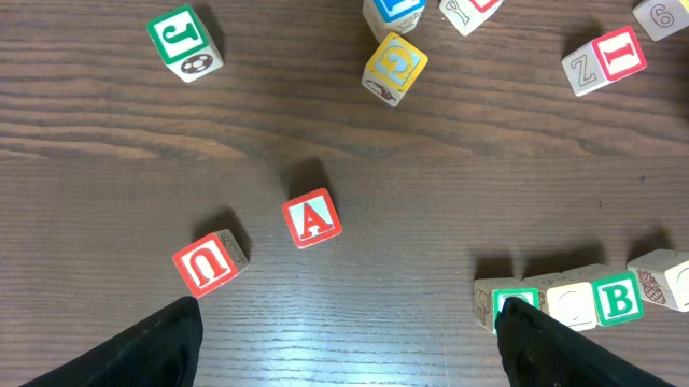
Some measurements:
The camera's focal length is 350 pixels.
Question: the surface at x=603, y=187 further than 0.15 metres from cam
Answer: yes

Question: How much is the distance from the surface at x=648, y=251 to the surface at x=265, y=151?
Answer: ~0.289 metres

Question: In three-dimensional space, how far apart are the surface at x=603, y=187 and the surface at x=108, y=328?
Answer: ~0.364 metres

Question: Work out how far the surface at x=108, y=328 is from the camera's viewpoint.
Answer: ~0.235 metres

